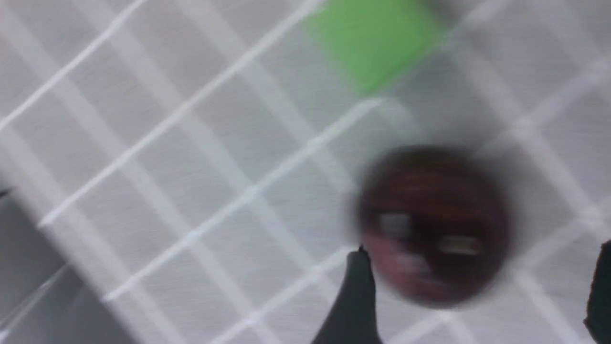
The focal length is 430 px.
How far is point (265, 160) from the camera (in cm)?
20.1
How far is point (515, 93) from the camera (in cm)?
19.0
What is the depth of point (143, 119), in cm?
20.4
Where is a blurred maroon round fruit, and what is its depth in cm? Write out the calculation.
Position in the image: (431, 225)
Endpoints: (370, 178), (496, 274)
Span in the image = sqrt((496 - 370)**2 + (274 - 178)**2) = 158 px
True span ~ 5.6 cm
Distance from the camera = focal length * true span / span in the image = 430 * 5.6 / 158 = 15.2 cm
